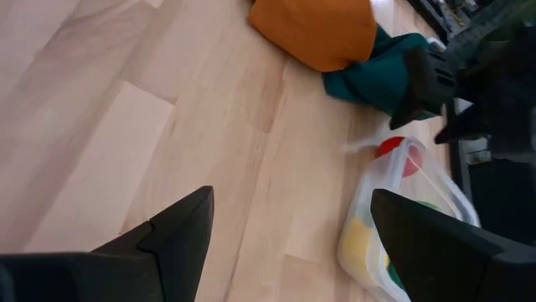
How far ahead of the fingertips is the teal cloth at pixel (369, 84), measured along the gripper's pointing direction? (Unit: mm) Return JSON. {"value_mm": 259}
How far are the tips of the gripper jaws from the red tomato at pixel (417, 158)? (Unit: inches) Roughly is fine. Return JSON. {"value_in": 10}
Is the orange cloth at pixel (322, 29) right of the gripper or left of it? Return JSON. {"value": "right"}
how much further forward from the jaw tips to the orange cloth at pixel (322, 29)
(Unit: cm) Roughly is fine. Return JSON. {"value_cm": 22}
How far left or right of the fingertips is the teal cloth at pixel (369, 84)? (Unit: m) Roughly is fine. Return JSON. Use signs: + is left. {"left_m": -0.12}
